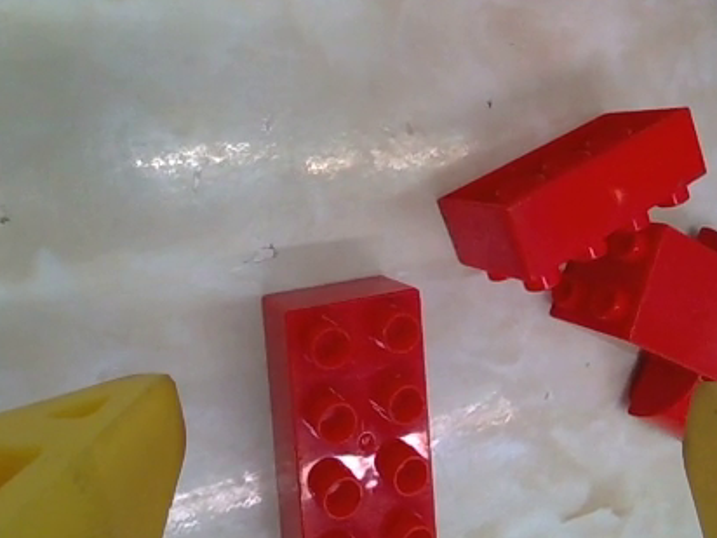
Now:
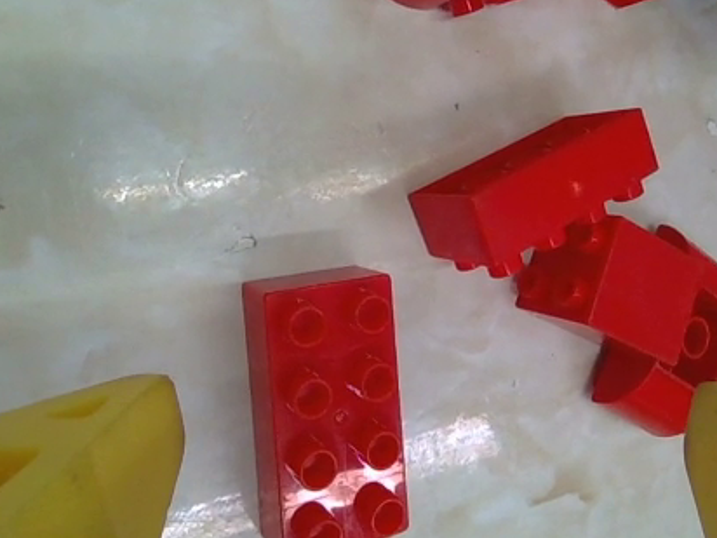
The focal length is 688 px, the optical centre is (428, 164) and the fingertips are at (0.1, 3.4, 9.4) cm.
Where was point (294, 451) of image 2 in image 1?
[318, 477]
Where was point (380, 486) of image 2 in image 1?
[407, 512]
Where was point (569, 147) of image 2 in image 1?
[612, 151]
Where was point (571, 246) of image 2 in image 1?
[612, 256]
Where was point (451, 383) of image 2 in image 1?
[481, 396]
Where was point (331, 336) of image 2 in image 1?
[357, 357]
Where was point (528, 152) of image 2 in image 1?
[566, 154]
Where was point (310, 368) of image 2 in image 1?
[335, 389]
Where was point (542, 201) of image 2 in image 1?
[582, 210]
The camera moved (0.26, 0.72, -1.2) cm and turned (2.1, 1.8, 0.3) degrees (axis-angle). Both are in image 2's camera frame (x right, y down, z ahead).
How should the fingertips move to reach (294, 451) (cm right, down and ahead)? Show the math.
In image 1: (318, 477)
Lens distortion: small
With the camera's turn undone = (318, 477) rotated by (-2.1, -1.8, -0.3) degrees = (295, 510)
Parallax in y = 510 − 451 = 59 px
Pixels from centre = 510 − 164 = 346 px
Depth = (focal length × move down − pixels from centre × move ahead) ÷ parallax = (688 × 0.72 − 346 × (-1.2)) ÷ 59 = (495.36 − (-415.2)) ÷ 59 = 910.56 ÷ 59 = 15.4 cm
Right of the camera = (x − centre x) × depth ÷ focal length = (294 − 428) × 15.4 ÷ 688 = -3.0 cm
Down from the camera = (y − centre y) × depth ÷ focal length = (451 − 164) × 15.4 ÷ 688 = 6.4 cm
From the fingertips = (right, down, depth) − fingertips = (-3.0, 6.4, 15.4) − (0.1, 3.4, 9.4) = (-3.1, 3.0, 6.0) cm
Between the fingers? no
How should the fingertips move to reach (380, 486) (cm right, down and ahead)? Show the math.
In image 1: (407, 512)
Lens distortion: small
With the camera's turn undone = (407, 512) rotated by (-2.1, -1.8, -0.3) degrees = (387, 545)
Parallax in y = 545 − 486 = 59 px
Pixels from centre = 545 − 164 = 381 px
Depth = (focal length × move down − pixels from centre × move ahead) ÷ parallax = (688 × 0.72 − 381 × (-1.2)) ÷ 59 = (495.36 − (-457.2)) ÷ 59 = 952.56 ÷ 59 = 16.1 cm
Right of the camera = (x − centre x) × depth ÷ focal length = (380 − 428) × 16.1 ÷ 688 = -1.1 cm
Down from the camera = (y − centre y) × depth ÷ focal length = (486 − 164) × 16.1 ÷ 688 = 7.5 cm
From the fingertips = (right, down, depth) − fingertips = (-1.1, 7.5, 16.1) − (0.1, 3.4, 9.4) = (-1.2, 4.1, 6.7) cm
Between the fingers? no
